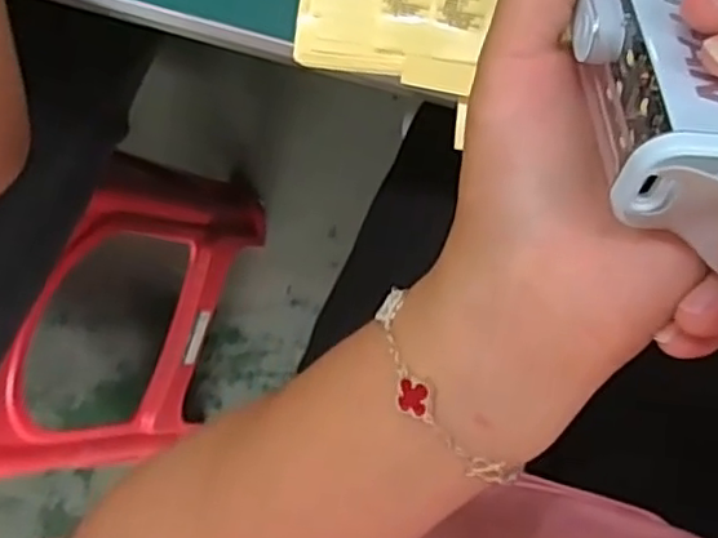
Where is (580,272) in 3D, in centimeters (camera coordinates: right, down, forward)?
(5.3, 0.1, 18.1)

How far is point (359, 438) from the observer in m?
0.217

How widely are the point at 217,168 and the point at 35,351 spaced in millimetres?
334

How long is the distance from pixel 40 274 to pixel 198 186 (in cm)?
36.6

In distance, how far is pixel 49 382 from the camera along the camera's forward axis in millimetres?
1129

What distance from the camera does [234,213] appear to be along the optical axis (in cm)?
99.3

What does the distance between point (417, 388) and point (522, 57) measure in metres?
0.087

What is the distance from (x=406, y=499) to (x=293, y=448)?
1.40 inches

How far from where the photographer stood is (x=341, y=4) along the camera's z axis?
310mm

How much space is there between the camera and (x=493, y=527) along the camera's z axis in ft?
1.232

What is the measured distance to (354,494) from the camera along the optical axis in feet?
0.722

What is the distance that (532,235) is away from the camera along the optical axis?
0.602 ft

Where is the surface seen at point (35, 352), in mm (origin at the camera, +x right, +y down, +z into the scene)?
(-402, 103, 1133)

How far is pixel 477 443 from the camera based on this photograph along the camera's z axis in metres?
0.202

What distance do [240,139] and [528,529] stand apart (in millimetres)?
809

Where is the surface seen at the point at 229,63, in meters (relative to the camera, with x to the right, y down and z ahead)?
(-0.161, -0.269, 1.056)

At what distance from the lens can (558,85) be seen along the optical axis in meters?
0.190
